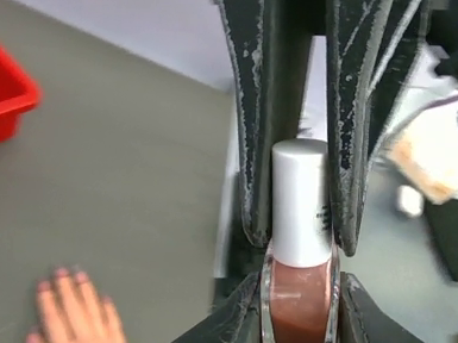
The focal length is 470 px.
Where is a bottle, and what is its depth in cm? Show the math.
Location: (301, 270)
Edge pixels: (264, 262), (337, 262)
Size in pixels = 337 - 264 = 73 px
Physical size: about 1.9 cm
Distance from the camera = focal length * physical size / size in pixels = 470 * 1.9 / 73 = 12.2 cm
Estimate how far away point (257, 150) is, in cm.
11.0
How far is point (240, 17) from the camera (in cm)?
10.3
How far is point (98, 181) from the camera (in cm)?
56.3
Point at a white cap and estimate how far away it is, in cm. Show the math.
Location: (301, 229)
Edge pixels: (302, 138), (302, 267)
Size in pixels = 267 - 138 = 129 px
Physical size: about 3.2 cm
Distance from the camera = focal length * physical size / size in pixels = 470 * 3.2 / 129 = 11.7 cm
